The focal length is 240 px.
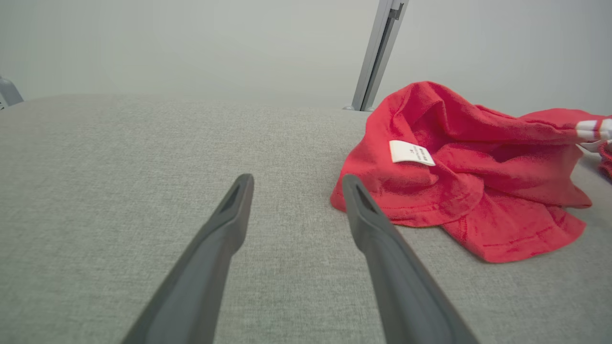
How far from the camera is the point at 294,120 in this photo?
32.6cm

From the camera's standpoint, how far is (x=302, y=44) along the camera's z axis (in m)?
0.56

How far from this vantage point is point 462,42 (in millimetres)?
571

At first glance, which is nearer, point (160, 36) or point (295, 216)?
point (295, 216)

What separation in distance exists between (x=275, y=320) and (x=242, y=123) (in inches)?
8.96

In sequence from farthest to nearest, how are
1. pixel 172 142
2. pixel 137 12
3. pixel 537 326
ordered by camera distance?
pixel 137 12, pixel 172 142, pixel 537 326

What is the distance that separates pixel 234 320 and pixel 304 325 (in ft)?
0.13

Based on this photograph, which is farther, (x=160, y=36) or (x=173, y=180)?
(x=160, y=36)

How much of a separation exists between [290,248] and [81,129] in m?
0.28

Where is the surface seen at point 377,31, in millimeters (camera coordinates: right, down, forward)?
(176, -321, 553)

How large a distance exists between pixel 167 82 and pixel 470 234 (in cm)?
71.0

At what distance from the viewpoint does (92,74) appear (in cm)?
59.0

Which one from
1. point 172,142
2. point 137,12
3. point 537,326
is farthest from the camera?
point 137,12

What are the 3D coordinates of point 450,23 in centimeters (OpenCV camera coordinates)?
(35.2, -34.2, 54.4)

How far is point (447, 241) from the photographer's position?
18.3cm

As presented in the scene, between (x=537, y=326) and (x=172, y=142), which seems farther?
(x=172, y=142)

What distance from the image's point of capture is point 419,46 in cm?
57.8

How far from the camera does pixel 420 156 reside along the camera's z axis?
0.592 feet

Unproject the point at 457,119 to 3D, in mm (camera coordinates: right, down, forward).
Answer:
(135, -40, 202)

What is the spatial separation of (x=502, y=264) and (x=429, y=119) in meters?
0.13

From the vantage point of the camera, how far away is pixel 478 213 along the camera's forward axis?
0.20 meters

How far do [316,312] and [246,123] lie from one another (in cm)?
23.3

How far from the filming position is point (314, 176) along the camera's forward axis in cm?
22.5
